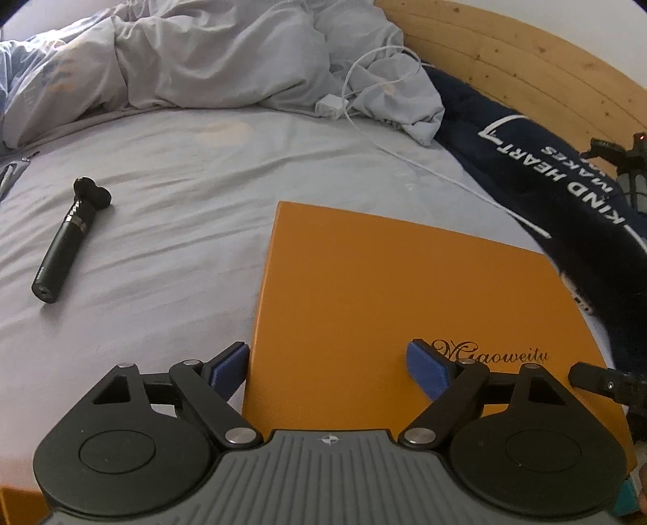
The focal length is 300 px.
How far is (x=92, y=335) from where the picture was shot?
17.5 cm

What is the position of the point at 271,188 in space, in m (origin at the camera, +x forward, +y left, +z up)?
(0.334, 0.071, 0.102)

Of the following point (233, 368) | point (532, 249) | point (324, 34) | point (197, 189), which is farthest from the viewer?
point (324, 34)

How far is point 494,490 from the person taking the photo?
0.04 meters

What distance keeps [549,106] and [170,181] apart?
815 mm

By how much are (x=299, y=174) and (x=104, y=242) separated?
0.24 meters

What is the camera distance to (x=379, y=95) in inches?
21.50

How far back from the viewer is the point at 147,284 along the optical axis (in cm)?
21.7

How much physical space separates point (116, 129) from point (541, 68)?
953 millimetres

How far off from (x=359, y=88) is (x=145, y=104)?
1.476 feet

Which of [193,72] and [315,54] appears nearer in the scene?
[193,72]

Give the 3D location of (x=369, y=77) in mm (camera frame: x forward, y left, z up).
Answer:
(552, -79, 434)

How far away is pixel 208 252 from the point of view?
253 millimetres

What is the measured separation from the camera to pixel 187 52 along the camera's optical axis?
41.7 cm

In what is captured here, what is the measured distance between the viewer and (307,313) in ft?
0.49

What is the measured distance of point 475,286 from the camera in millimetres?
188

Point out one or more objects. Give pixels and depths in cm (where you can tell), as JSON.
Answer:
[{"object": "wooden headboard", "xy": [526, 60], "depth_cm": 50.6}, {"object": "crumpled grey duvet", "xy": [222, 56], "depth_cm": 43.8}, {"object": "orange box lid", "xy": [404, 298], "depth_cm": 16.9}, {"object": "grey bed sheet", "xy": [169, 226], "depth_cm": 26.4}, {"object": "black cylindrical handle", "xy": [66, 239]}, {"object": "navy garment", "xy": [545, 170], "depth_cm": 38.1}]
